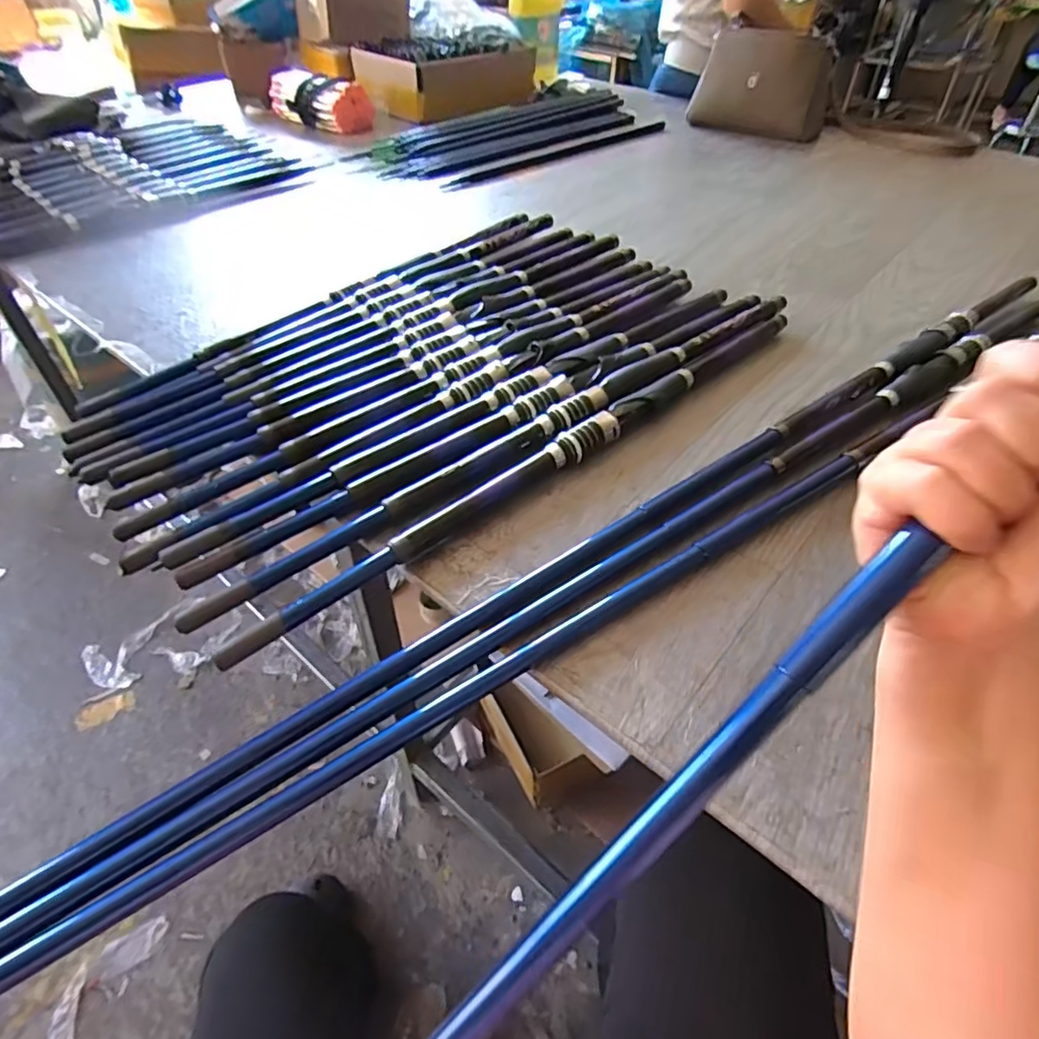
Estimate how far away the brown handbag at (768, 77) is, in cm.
125.8
